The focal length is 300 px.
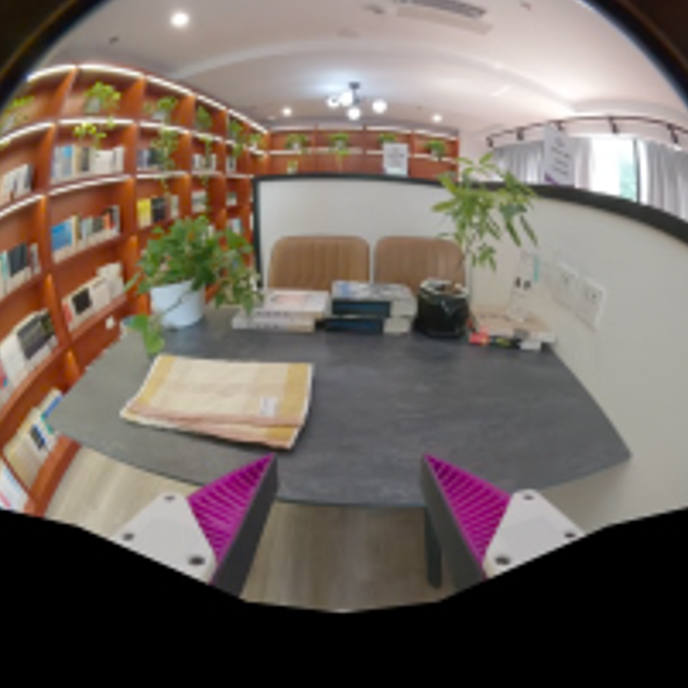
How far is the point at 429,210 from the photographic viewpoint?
157.1 cm

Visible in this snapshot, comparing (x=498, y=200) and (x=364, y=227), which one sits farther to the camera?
(x=364, y=227)

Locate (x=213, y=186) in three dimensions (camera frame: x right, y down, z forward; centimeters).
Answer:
(-150.0, -181.3, 287.3)

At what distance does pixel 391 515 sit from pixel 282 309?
89.9 cm

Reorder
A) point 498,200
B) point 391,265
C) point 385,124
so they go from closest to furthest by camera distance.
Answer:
point 498,200, point 391,265, point 385,124

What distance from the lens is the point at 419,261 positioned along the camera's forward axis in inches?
49.48

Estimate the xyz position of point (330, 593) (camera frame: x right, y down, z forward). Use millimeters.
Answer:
(-45, 850, 742)

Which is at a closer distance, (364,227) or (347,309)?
(347,309)

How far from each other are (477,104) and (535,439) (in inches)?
148.66

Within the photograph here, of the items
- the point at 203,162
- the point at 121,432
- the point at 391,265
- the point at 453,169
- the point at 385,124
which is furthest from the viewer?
the point at 453,169

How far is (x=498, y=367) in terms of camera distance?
59.8 cm

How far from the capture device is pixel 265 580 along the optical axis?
2.530 feet

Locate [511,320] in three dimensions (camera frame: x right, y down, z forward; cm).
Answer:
(44.9, -6.3, 71.3)

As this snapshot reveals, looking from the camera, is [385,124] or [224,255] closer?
[224,255]

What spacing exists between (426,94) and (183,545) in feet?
12.748

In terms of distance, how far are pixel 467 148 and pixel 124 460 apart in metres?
5.369

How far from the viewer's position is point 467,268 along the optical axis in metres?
1.337

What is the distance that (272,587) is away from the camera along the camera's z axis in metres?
0.748

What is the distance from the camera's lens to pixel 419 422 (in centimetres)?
46.1

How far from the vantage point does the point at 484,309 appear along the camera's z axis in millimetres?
765

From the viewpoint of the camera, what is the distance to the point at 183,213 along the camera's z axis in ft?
7.556

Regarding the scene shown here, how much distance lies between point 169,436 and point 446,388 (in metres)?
0.496

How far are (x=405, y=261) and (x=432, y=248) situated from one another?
0.147 metres
